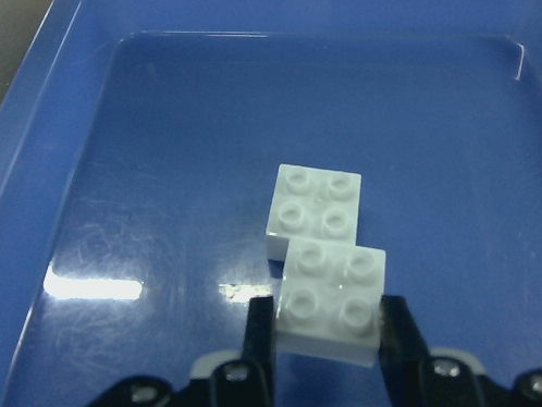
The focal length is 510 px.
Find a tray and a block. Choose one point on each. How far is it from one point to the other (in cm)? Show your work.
Tray: at (102, 249), depth ≈ 19.8 cm
Block: at (315, 205), depth ≈ 18.9 cm
Gap across the image ≈ 8.5 cm
Depth gap = 19.8 − 18.9 = 0.9 cm
Straight-line distance = √(gap across the image² + depth gap²) = √(8.5² + 0.9²) = 8.5 cm
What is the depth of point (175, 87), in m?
0.254
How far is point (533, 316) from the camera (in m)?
0.181
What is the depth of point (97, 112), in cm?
24.3
